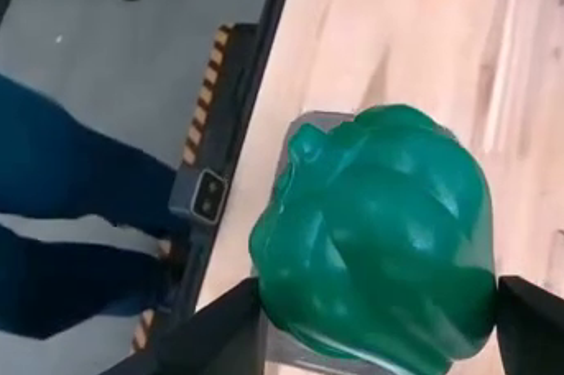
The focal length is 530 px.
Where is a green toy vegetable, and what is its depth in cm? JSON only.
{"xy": [374, 249], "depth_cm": 8.7}
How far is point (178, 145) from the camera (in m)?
1.58
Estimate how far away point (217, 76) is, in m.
1.57
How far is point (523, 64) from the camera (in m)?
0.49
